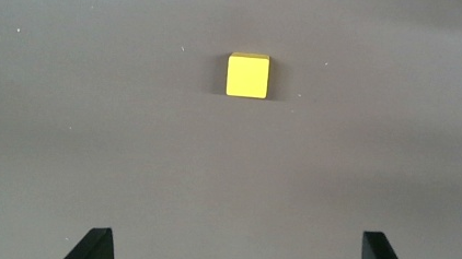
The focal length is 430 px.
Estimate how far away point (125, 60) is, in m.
0.568
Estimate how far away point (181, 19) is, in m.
0.557
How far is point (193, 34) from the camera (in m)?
0.561
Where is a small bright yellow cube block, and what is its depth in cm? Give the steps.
Pixel: (249, 69)
Edge pixels: (246, 97), (249, 53)
Span in the image = √((249 - 246)² + (97 - 53)²) = 44 px
Real span ≈ 5.4 cm
Distance from the camera = focal length · real span / span in the image = 430 · 5.4 / 44 = 52.8 cm
